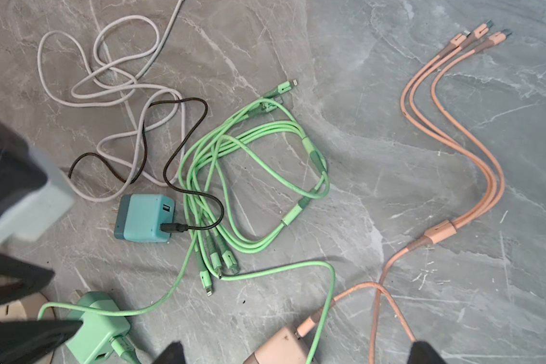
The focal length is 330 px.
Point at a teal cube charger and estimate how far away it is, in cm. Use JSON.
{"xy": [146, 211], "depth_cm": 30.2}
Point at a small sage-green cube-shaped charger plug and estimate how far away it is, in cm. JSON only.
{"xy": [91, 344], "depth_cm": 27.5}
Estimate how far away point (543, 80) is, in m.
0.30
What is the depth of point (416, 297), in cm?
26.3
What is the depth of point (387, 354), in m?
0.25
